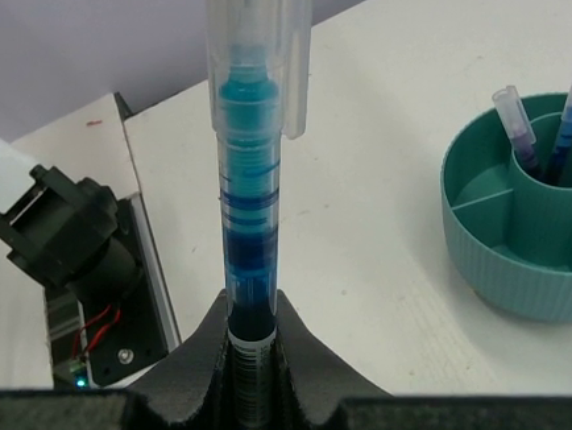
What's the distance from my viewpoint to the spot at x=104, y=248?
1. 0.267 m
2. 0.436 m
2. 0.436 m
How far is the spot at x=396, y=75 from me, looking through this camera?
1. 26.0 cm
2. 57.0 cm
2. 57.0 cm
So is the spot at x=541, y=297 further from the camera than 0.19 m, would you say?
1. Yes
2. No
1. Yes
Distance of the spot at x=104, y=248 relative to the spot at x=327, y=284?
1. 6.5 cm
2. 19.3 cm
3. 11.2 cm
2. 19.3 cm
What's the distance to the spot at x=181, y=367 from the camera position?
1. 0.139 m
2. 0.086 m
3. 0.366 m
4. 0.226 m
2. 0.086 m
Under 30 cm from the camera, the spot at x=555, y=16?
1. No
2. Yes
1. No
